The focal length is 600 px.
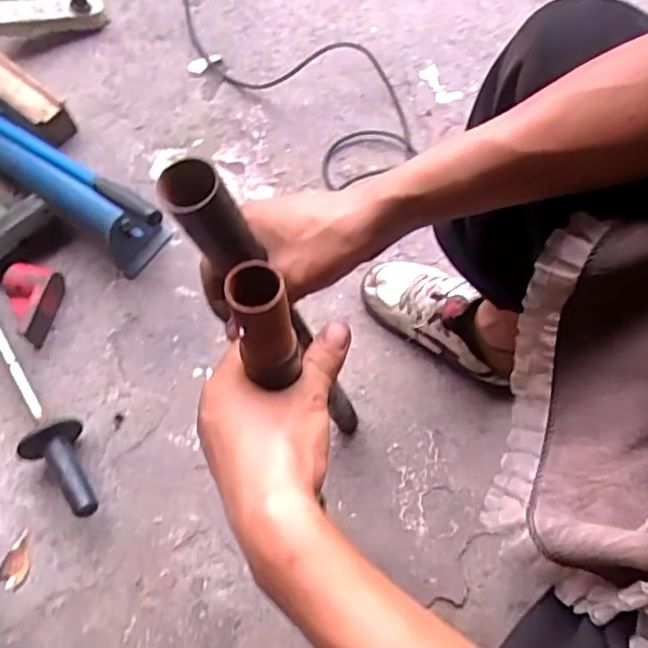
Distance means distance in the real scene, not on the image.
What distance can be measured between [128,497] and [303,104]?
642 mm

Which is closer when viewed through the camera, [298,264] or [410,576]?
[298,264]

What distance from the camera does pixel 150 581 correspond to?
2.432ft

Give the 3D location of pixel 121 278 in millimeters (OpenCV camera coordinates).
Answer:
(-290, -66, 882)

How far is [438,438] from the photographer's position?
78.5cm

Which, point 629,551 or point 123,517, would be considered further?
point 123,517

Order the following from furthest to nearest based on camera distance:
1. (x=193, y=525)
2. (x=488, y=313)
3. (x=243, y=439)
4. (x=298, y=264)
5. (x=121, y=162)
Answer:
(x=121, y=162) → (x=193, y=525) → (x=488, y=313) → (x=298, y=264) → (x=243, y=439)

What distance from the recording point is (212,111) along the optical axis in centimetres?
98.6

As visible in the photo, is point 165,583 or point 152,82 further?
point 152,82

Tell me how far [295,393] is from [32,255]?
2.307ft

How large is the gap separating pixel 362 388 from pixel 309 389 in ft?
1.623

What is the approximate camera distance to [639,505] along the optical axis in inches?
14.81

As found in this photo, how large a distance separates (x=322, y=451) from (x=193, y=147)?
2.565 ft

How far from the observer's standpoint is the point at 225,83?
1000 millimetres

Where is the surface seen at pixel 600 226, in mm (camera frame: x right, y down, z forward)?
(176, -62, 370)

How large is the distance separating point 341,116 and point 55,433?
2.026ft

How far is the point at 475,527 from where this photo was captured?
74.1cm

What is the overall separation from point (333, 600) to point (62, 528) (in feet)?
2.055

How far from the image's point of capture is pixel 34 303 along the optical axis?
81.8 centimetres

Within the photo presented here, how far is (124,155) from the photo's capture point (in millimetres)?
969

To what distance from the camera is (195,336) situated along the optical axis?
0.851 meters

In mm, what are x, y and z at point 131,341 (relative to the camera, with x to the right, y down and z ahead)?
(-268, 24, 860)

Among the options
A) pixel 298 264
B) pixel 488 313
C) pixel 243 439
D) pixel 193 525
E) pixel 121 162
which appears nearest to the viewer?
pixel 243 439
